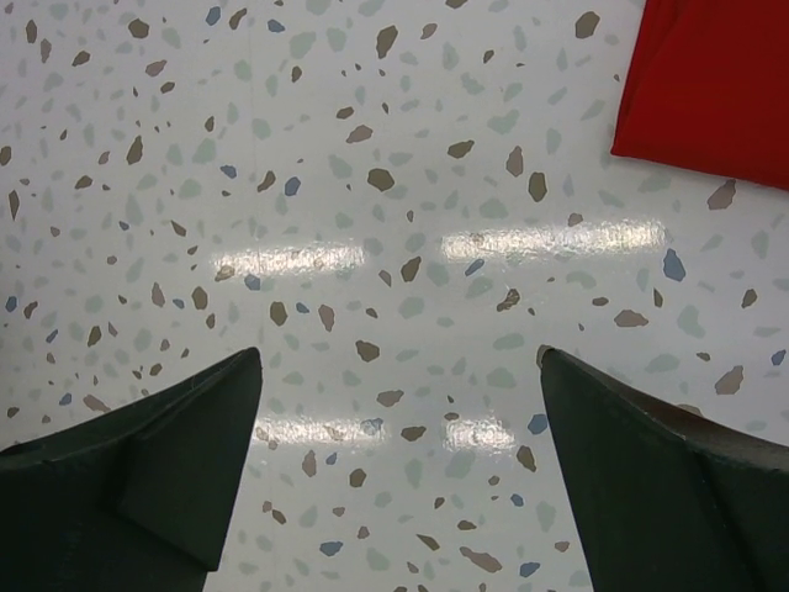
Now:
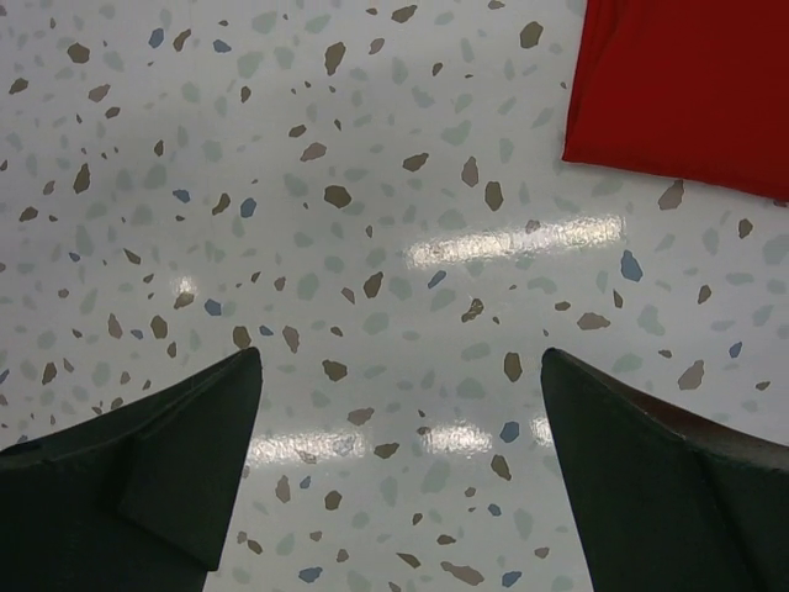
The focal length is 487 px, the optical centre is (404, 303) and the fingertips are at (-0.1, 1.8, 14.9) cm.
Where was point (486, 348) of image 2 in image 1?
[519, 339]
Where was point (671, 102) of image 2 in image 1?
[728, 99]
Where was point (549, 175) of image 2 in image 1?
[595, 168]
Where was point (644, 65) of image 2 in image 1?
[702, 60]
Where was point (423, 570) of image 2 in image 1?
[442, 553]
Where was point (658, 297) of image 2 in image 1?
[701, 299]
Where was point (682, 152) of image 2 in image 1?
[736, 151]
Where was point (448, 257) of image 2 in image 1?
[487, 245]
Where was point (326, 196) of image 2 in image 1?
[369, 179]
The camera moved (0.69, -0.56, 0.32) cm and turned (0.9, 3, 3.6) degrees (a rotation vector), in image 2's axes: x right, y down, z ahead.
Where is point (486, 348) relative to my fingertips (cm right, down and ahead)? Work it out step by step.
Same point in image 1: (519, 339)
Lens distortion: small
With the camera's turn undone = (519, 339) rotated by (-0.9, -3, -3.6) degrees = (495, 340)
Disparity in x = 495 - 486 = 9 px, too small to triangulate
Depth by eye: about 33.9 cm
Right of the camera = (x - centre x) * depth / focal length = (486 - 404) * 33.9 / 487 = 5.7 cm
Down from the camera = (y - centre y) * depth / focal length = (348 - 303) * 33.9 / 487 = 3.1 cm
From the fingertips = (right, down, depth) - fingertips = (5.7, 3.1, 33.9) - (-0.1, 1.8, 14.9) = (5.8, 1.3, 19.0) cm
Between the fingers? no
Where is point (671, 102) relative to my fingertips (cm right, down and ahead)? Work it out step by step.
Same point in image 1: (728, 99)
Lens distortion: small
With the camera's turn undone = (728, 99) rotated by (-0.9, -3, -3.6) degrees = (678, 96)
Disparity in x = 678 - 671 = 7 px, too small to triangulate
Depth by eye: about 29.3 cm
Right of the camera: about 16.3 cm
Down from the camera: about -12.3 cm
From the fingertips = (right, down, depth) - fingertips = (16.3, -12.3, 29.3) - (-0.1, 1.8, 14.9) = (16.4, -14.1, 14.4) cm
Between the fingers? no
